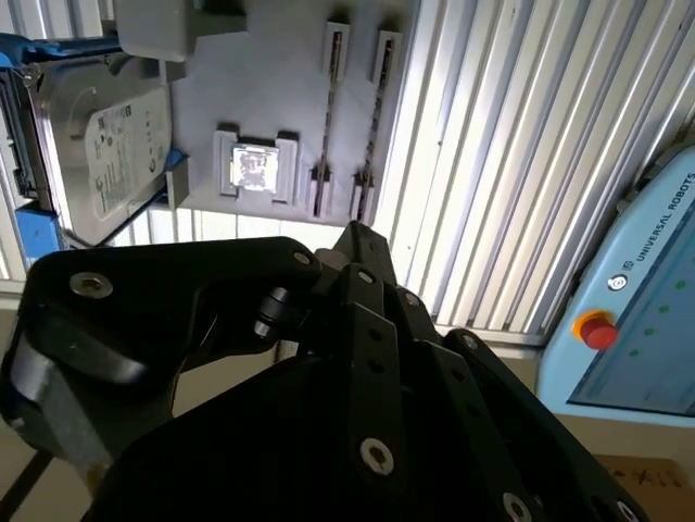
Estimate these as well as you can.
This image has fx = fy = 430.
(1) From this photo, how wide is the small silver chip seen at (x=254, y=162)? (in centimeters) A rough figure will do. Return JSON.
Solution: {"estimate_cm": 4}
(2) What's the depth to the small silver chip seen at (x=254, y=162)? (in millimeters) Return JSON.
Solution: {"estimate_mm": 337}
